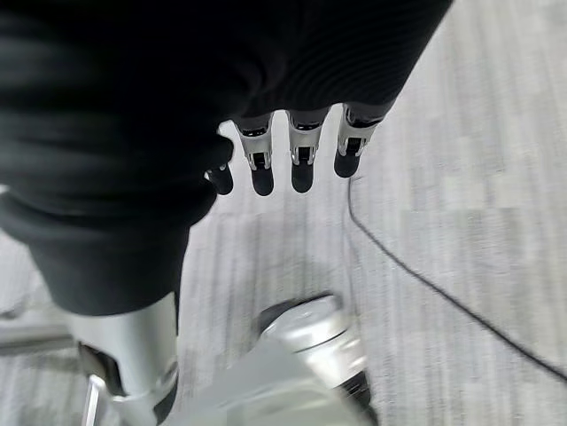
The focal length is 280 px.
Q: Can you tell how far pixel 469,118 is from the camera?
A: Approximately 24.4 in.
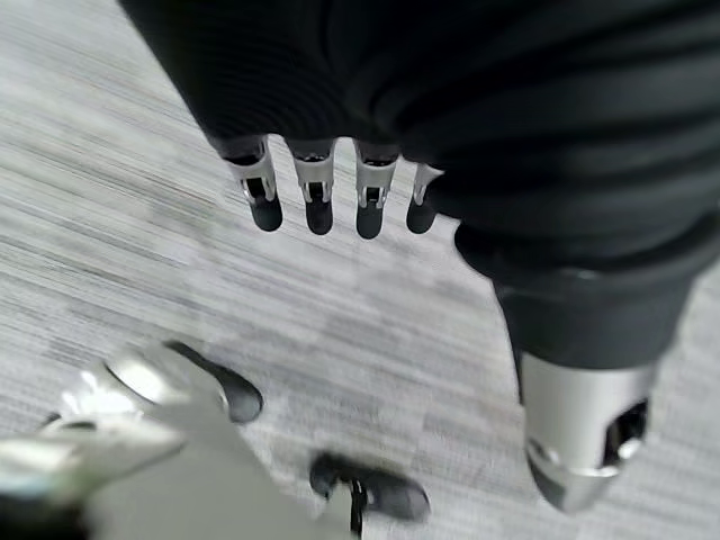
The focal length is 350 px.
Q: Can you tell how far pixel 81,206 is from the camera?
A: Approximately 22.2 in.
